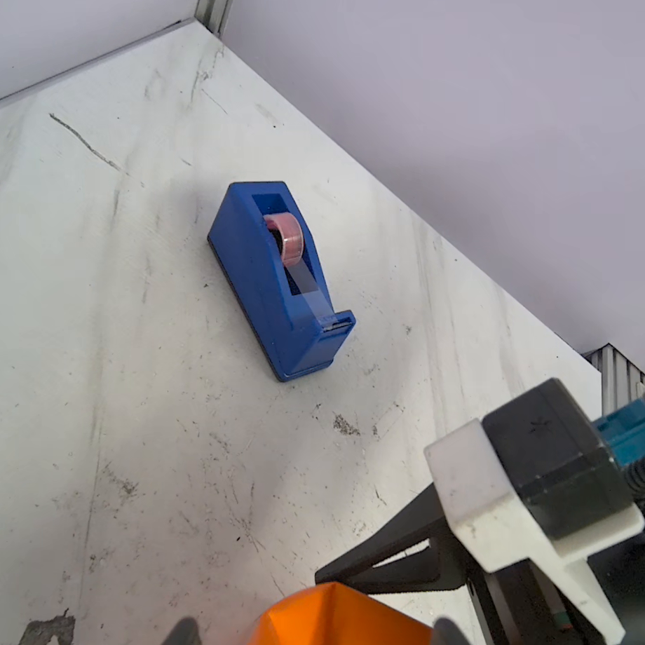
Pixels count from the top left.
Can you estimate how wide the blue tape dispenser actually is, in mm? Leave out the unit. 78
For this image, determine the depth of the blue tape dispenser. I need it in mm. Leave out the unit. 383
